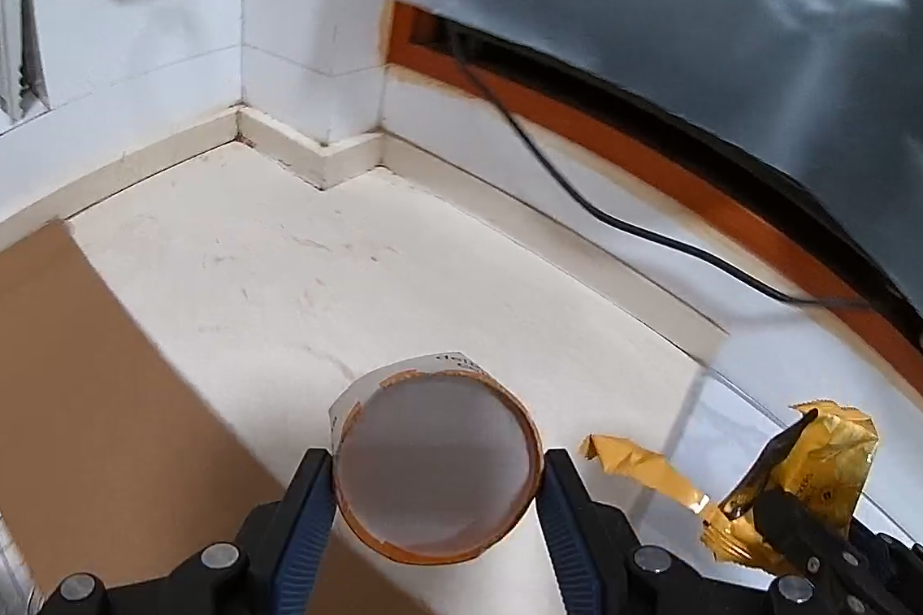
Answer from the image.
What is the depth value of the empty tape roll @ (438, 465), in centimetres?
10.6 cm
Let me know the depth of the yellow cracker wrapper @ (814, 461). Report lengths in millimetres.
124 mm
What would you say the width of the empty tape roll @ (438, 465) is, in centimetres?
4.6 cm
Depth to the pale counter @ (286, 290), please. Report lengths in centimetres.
37.6 cm
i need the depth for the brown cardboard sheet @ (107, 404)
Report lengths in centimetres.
27.8 cm
